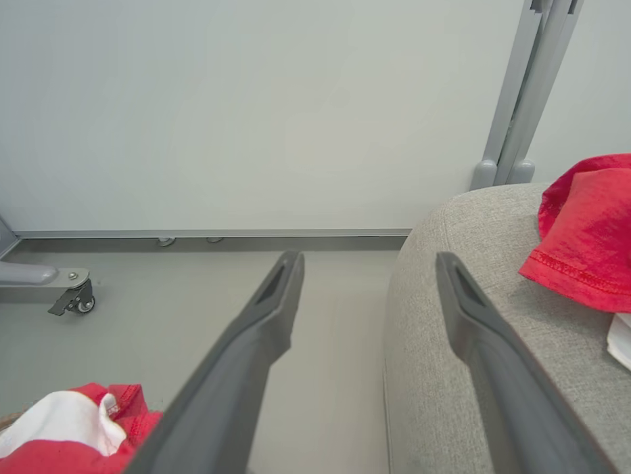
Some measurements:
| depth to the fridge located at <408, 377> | Not in view |
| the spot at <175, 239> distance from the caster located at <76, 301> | 0.230 meters |
